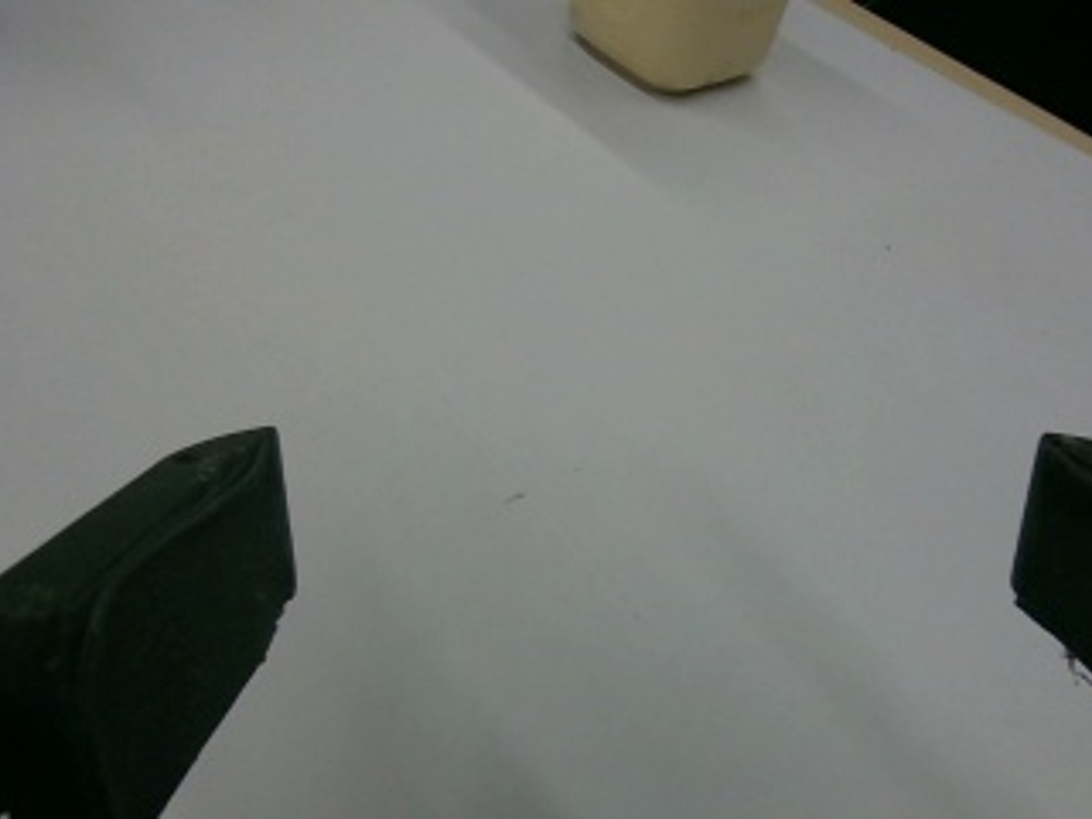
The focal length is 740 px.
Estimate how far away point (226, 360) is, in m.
0.198
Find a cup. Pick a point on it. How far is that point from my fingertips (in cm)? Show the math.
Where the fingertips would meet: at (644, 451), depth: about 11.2 cm
Cup: at (680, 39), depth: about 31.5 cm
Forward = object depth - fingertip depth = 31.5 - 11.2 = 20.3 cm
Right of the fingertips: about 3.2 cm
Down from the fingertips: about -16.4 cm
Straight-line distance = sqrt(forward^2 + right^2 + down^2) = sqrt(20.3^2 + 3.2^2 + (-16.4)^2) = 26.3 cm
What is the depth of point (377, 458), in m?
0.187
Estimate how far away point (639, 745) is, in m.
0.155
